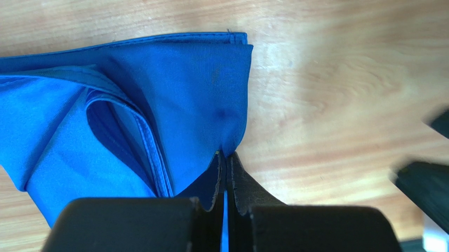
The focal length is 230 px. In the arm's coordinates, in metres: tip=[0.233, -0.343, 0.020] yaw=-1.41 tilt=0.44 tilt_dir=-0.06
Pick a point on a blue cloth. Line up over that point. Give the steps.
Blue cloth: pixel (122, 110)
Spot straight below the gripper: (225, 149)
Error right in the picture: about -0.063 m
Error up in the picture: about 0.032 m
Picture right, in the arm's axes = (cos(yaw), sin(yaw)) = (cos(-1.41), sin(-1.41)) = (0.160, -0.987)
Picture up, in the arm's axes = (-sin(yaw), cos(yaw)) = (0.987, 0.160)
Move = error right * picture right + error up * picture up = -0.063 * (0.160, -0.987) + 0.032 * (0.987, 0.160) = (0.022, 0.067) m
Target = tip + move = (0.233, -0.343) + (0.022, 0.067) = (0.255, -0.276) m
Length of the move = sqrt(0.022^2 + 0.067^2) = 0.071 m
Lined up to begin with (within 0.02 m)? 0.071 >= 0.02, so no
